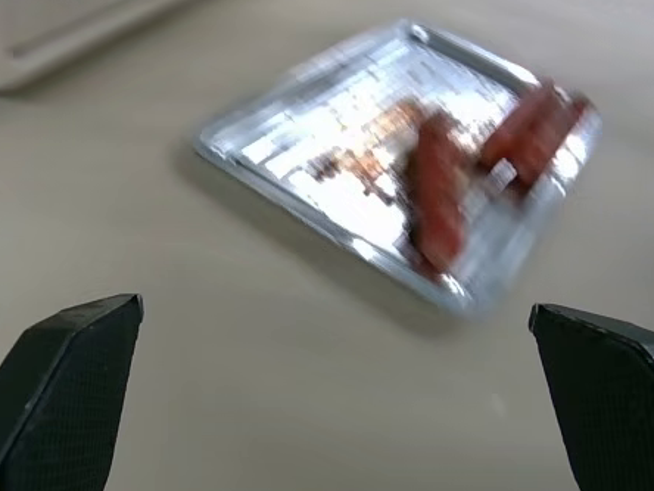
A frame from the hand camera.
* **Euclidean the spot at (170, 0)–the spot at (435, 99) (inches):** 5.9
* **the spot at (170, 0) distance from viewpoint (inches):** 11.8
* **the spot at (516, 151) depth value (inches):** 11.9
